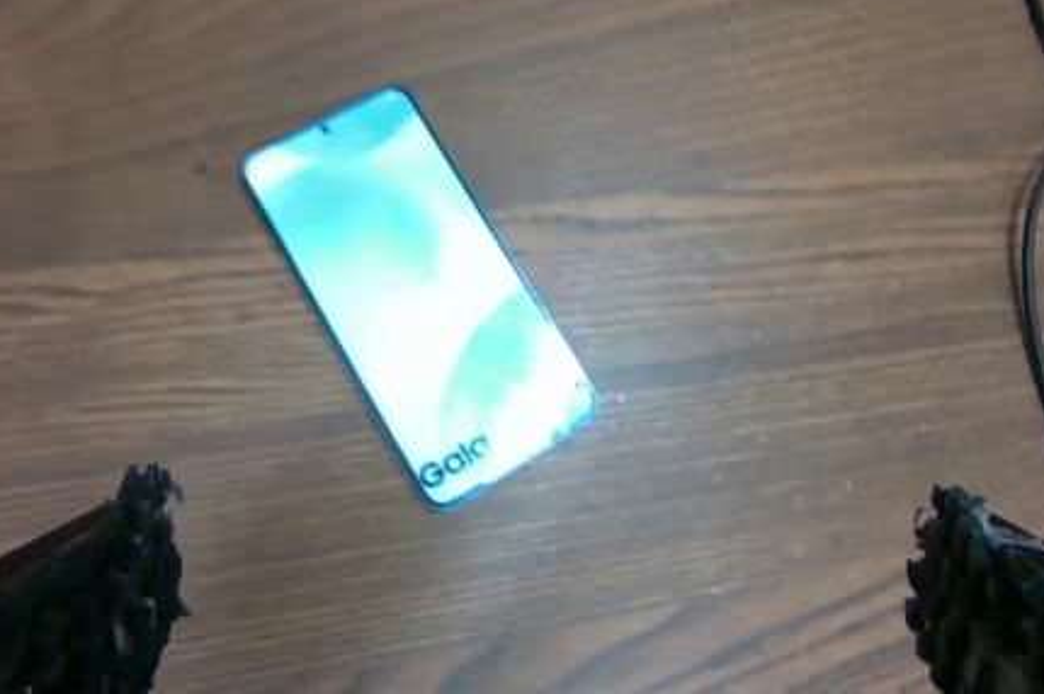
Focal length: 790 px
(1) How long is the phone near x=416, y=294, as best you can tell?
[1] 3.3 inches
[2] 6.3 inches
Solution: 2
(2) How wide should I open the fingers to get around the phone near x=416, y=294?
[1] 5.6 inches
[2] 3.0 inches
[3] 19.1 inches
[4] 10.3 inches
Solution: 2
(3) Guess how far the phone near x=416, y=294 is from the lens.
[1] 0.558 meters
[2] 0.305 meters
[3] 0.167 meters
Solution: 2
